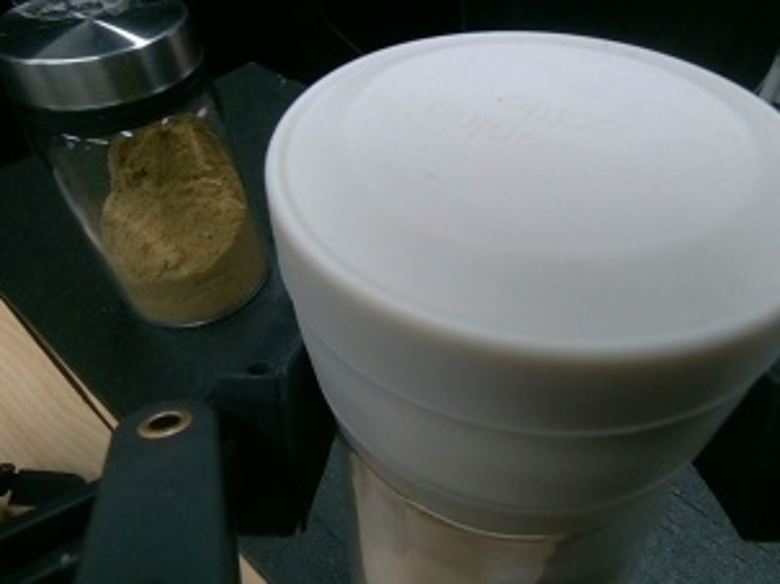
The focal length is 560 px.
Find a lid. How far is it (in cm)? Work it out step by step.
Location: (91, 47)
Endpoints: (1, 73), (187, 22)
Size in pixels = sqrt((187 - 1)^2 + (73 - 22)^2) = 193 px
Physical size ≈ 5.0 cm
Depth = focal length * physical size / size in pixels = 560 * 5.0 / 193 = 14.5 cm
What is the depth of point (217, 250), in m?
0.209
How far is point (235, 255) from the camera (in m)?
0.220
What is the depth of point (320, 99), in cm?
6.8
